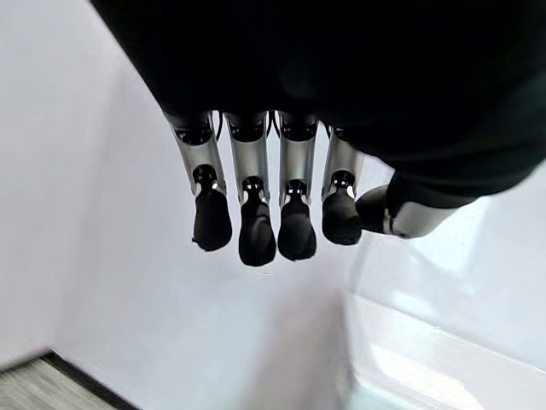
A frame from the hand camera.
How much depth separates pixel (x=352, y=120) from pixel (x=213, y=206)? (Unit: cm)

5.6

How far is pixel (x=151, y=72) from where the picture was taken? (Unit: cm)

7.4

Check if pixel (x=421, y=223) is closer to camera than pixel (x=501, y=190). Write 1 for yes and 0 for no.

0

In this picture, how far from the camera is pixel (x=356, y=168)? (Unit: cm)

12.8

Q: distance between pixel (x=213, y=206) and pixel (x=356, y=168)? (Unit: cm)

7.1

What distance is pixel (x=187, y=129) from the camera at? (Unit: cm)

11.4

